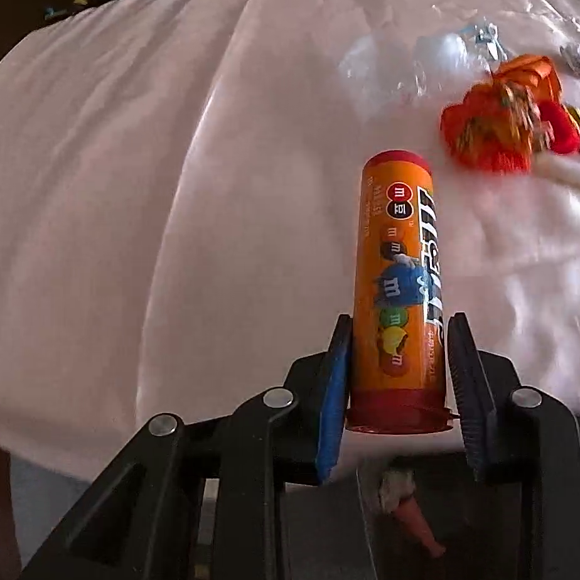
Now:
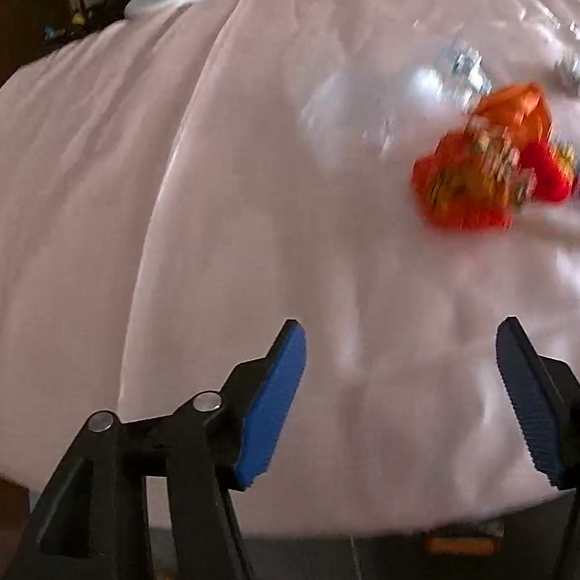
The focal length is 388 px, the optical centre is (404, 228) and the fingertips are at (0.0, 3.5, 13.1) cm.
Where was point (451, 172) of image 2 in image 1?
[481, 118]
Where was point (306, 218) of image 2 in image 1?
[341, 156]
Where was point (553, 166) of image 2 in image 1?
[566, 123]
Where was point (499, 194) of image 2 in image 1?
[525, 139]
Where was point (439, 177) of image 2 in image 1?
[470, 122]
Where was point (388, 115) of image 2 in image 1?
[418, 72]
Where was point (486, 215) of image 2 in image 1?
[511, 157]
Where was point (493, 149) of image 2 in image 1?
[519, 100]
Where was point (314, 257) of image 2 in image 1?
[349, 188]
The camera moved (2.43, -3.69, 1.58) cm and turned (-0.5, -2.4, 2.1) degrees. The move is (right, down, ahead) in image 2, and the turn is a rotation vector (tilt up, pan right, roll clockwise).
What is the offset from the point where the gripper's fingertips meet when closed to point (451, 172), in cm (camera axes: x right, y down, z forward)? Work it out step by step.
Match in image 1: (481, 118)
Lens distortion: too large to triangulate
Depth by eye: about 17.2 cm
Right of the camera = (x - centre x) * depth / focal length = (451 - 404) * 17.2 / 388 = 2.1 cm
Down from the camera = (y - centre y) * depth / focal length = (172 - 228) * 17.2 / 388 = -2.5 cm
Offset = (right, down, depth) - fingertips = (2.1, -2.5, 17.2) - (0.0, 3.5, 13.1) = (2.1, -6.0, 4.1) cm
Between the fingers? no
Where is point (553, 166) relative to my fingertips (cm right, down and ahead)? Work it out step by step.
Match in image 1: (566, 123)
Lens distortion: too large to triangulate
Depth by eye: about 18.5 cm
Right of the camera: about 7.6 cm
Down from the camera: about -3.2 cm
Offset = (right, down, depth) - fingertips = (7.6, -3.2, 18.5) - (0.0, 3.5, 13.1) = (7.6, -6.7, 5.4) cm
Between the fingers? no
